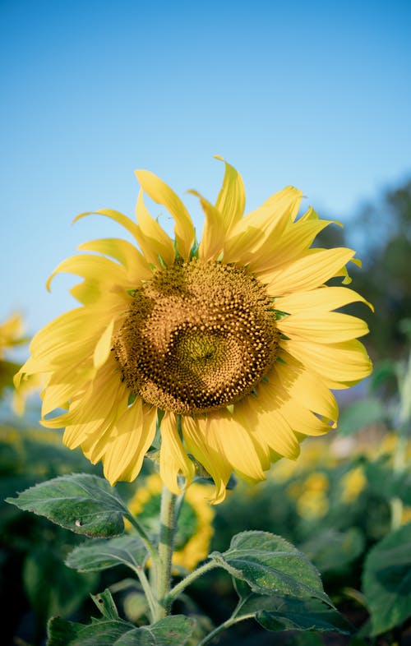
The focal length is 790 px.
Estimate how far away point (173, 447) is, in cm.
46.8
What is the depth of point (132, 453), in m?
0.478
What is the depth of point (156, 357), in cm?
48.1
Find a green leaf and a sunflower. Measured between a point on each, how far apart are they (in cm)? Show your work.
Green leaf: pixel (121, 633), depth ≈ 43.0 cm
Sunflower: pixel (200, 339), depth ≈ 49.1 cm
Offset across the image ≈ 16.4 cm
Depth offset = 49.1 - 43.0 = 6.1 cm
Straight-line distance = √(offset across the image² + depth offset²) = √(16.4² + 6.1²) = 17.5 cm
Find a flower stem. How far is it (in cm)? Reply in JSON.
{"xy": [165, 553], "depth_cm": 48.1}
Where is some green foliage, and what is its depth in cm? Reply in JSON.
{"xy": [76, 504], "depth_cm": 45.8}
